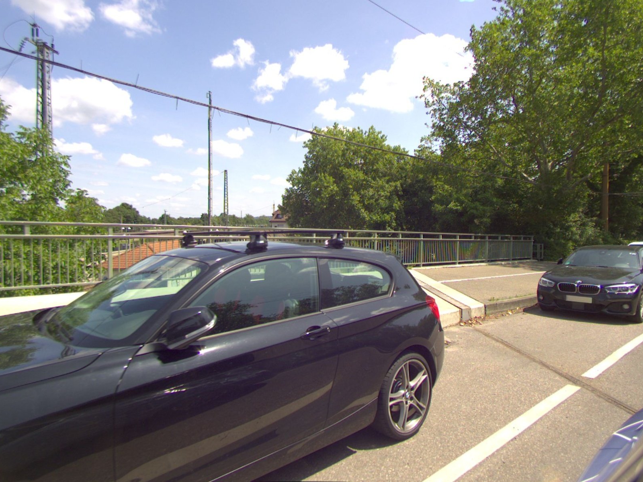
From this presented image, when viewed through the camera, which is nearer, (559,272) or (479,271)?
(559,272)

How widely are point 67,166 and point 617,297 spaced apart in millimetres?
13428

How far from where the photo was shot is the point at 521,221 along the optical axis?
25118 mm

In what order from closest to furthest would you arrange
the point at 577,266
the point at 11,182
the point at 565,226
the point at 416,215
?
the point at 577,266, the point at 11,182, the point at 416,215, the point at 565,226

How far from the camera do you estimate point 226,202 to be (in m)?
64.8

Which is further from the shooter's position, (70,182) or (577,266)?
(70,182)

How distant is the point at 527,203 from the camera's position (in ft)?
83.4

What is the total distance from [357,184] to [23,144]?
129 feet

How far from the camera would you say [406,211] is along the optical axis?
79.1 feet

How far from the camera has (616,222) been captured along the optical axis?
106 feet

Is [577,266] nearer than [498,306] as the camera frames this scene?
No

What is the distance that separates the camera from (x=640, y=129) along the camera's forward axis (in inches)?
747

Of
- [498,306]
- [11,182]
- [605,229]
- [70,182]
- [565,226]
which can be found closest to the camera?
[498,306]

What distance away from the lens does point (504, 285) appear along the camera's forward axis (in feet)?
34.9

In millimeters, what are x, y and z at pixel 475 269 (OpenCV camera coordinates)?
(5488, 982, 14487)

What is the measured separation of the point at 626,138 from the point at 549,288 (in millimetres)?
21392

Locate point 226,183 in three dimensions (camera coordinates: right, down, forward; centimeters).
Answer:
(-1559, -913, 6469)

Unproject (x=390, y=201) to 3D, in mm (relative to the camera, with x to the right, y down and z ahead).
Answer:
(3761, -2063, 21984)

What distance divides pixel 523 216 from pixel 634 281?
60.1 feet

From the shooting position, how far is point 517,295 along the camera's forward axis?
30.6 ft

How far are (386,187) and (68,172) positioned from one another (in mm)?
17372

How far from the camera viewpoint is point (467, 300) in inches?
316

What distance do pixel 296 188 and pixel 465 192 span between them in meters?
36.3
